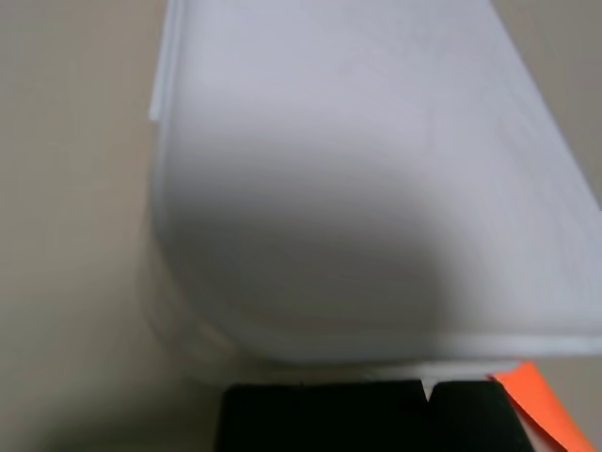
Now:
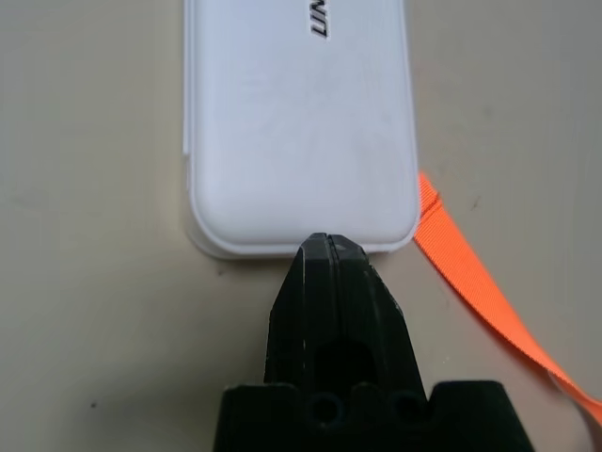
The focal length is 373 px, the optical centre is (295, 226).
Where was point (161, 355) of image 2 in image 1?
out of view
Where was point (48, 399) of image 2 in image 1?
out of view
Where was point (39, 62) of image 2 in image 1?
[18, 144]
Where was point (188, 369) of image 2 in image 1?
out of view
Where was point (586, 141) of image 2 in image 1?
out of view
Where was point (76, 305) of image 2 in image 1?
out of view
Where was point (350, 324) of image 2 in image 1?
on the gripper
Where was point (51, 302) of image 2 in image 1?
out of view
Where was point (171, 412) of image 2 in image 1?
out of view
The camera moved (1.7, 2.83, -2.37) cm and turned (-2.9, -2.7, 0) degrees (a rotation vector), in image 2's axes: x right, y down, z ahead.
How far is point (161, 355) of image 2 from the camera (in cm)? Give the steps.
In image 1: out of view, so can't triangulate
Depth by eye ≈ 12.3 cm
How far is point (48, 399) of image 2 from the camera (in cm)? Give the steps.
In image 1: out of view, so can't triangulate
Depth by eye ≈ 11.0 cm
